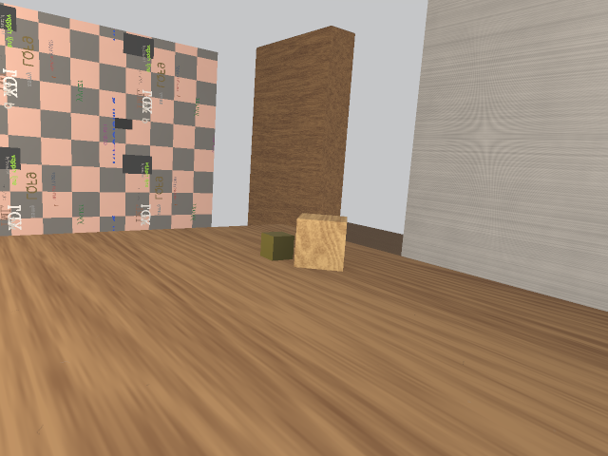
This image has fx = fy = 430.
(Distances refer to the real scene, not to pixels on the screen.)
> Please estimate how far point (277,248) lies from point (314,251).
5 cm
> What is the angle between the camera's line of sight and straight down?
81 deg
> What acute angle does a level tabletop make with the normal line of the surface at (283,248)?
0 deg
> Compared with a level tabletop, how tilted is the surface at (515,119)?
90 deg
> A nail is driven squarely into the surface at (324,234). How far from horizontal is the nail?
0 deg
